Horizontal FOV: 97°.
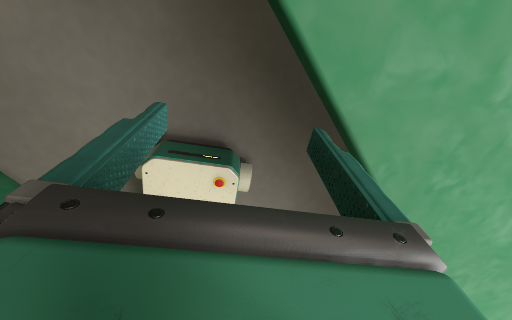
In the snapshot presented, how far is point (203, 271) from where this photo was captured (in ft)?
0.18

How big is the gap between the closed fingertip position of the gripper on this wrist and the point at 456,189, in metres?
0.24

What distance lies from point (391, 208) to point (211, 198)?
82.9cm

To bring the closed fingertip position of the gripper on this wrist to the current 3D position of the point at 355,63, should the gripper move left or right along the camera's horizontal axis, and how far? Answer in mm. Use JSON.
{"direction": "right", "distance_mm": 90}

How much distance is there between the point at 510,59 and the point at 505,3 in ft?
0.14

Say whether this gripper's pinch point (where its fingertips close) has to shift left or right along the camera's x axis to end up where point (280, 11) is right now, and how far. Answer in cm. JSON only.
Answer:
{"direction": "right", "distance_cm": 3.1}

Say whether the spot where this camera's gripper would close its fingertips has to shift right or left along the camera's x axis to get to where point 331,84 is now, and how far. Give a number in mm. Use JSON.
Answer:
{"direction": "right", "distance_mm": 73}

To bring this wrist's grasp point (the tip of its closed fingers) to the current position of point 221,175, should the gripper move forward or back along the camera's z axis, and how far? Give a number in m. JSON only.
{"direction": "forward", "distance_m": 0.642}

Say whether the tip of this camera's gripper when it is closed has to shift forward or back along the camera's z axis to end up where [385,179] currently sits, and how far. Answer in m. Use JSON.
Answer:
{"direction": "forward", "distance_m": 0.027}

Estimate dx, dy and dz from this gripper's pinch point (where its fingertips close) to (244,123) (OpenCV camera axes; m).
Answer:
(-0.036, -0.129, 0.779)

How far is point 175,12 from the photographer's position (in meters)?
0.78

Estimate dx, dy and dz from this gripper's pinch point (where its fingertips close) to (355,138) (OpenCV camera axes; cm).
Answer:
(10.4, 0.9, 0.2)

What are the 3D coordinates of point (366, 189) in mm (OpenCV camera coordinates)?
(62, 16, 128)

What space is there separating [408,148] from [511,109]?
0.09 metres

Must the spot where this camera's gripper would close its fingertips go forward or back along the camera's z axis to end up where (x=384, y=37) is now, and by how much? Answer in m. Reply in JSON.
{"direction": "back", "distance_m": 0.037}

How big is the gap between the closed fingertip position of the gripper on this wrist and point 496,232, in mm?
338

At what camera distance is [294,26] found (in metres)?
0.16

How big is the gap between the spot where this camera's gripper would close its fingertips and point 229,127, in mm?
798

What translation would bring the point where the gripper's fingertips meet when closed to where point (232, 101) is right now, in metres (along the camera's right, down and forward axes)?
(-0.083, -0.211, 0.730)

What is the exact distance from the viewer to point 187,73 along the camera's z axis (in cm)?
87.4
